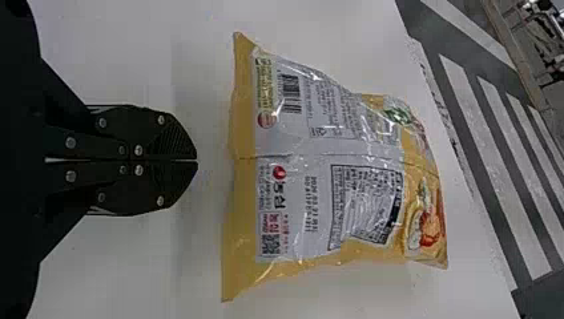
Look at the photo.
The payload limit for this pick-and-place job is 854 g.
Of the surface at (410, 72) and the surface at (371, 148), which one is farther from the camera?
surface at (410, 72)
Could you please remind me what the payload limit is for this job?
The payload limit for this job is 854 g.
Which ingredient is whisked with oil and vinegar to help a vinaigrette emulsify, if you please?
Mustard
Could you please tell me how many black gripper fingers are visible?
Two fingers
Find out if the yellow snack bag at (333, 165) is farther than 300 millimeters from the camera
no
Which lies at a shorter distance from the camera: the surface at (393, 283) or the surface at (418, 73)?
surface at (393, 283)
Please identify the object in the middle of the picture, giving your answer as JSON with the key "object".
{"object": "yellow snack bag"}
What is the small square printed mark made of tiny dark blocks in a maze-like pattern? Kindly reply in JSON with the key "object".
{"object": "QR code"}
